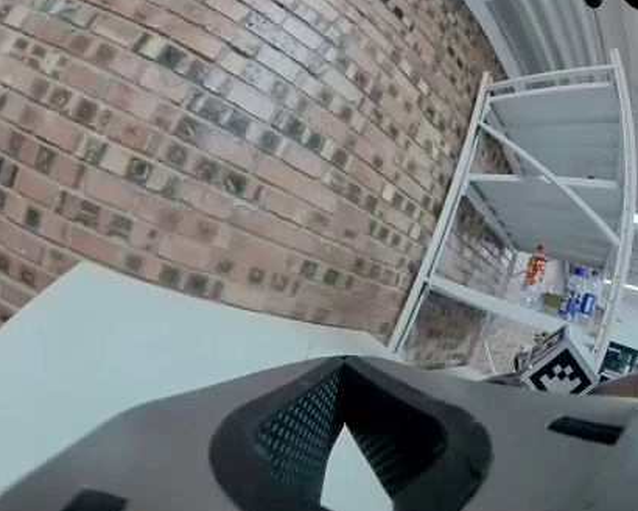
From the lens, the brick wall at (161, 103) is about 0.386 meters away.
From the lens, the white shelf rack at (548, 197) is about 0.583 meters away.
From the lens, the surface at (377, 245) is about 0.731 meters away.
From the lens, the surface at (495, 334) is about 1.577 meters away.
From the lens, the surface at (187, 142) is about 0.435 meters away.
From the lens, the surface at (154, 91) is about 0.372 meters away.
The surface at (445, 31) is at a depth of 0.643 meters.
